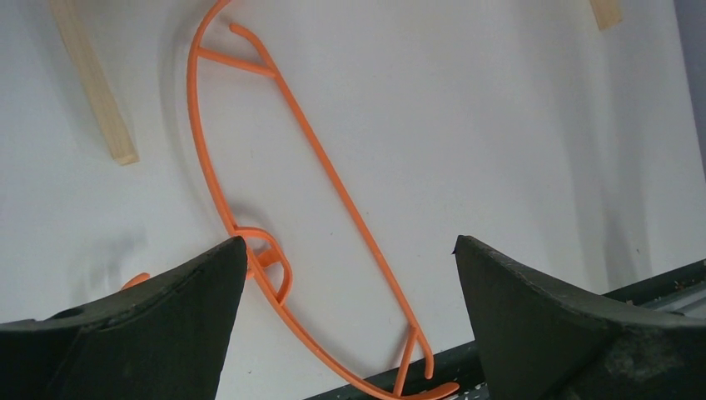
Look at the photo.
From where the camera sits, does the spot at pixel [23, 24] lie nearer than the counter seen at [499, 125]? Yes
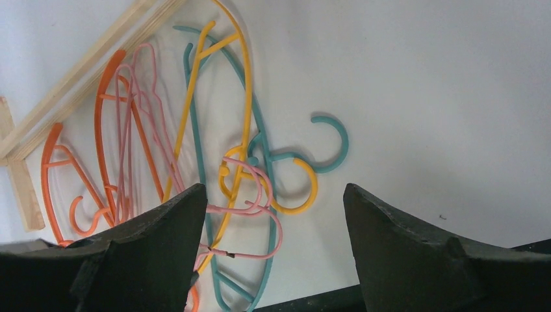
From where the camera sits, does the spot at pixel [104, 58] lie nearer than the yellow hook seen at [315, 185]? No
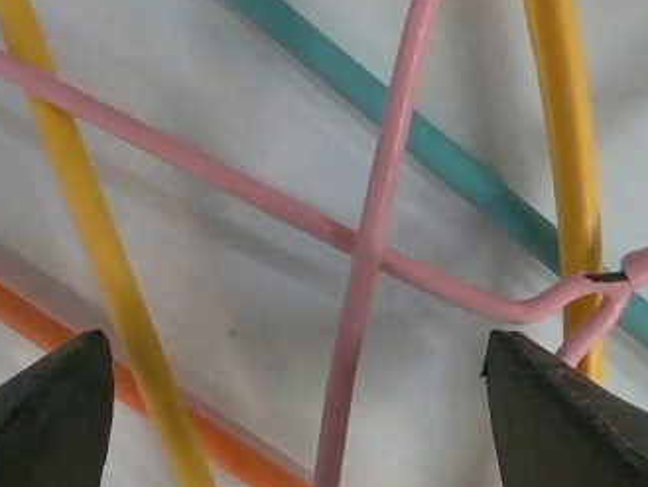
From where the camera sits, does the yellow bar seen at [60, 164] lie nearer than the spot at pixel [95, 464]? No
